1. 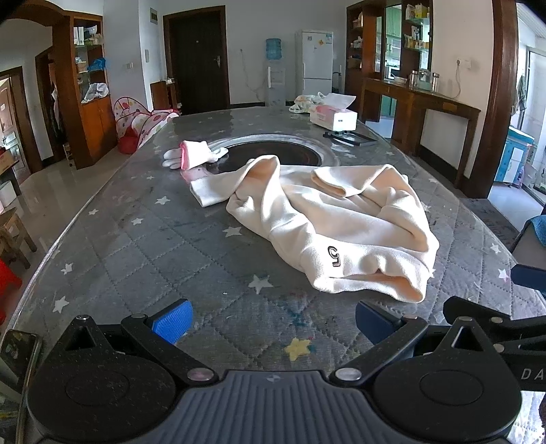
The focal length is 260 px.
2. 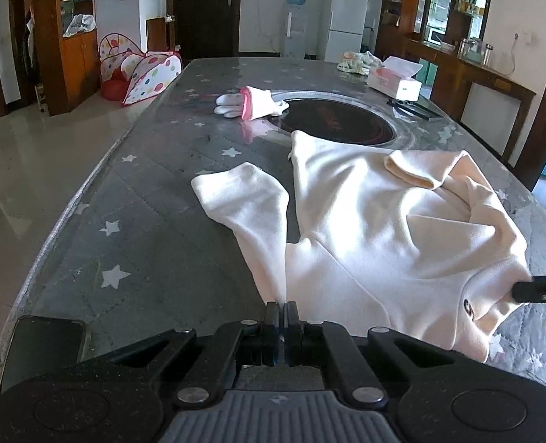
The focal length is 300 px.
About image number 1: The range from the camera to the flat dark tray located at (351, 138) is 59.4 centimeters.
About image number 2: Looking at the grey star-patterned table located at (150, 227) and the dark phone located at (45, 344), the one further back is the grey star-patterned table.
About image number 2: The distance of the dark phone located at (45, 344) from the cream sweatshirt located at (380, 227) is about 29.8 centimeters.
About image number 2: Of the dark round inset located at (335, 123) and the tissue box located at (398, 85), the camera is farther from the tissue box.
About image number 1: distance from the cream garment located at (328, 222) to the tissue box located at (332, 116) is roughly 46.5 centimeters
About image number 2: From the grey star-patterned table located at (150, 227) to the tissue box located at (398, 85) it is 63.9 centimeters.
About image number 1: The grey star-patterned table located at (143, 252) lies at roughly 27.7 centimeters from the camera.
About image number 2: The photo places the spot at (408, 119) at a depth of 55.2 centimeters.
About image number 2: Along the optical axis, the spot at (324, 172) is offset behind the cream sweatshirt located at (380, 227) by 7.2 centimeters.
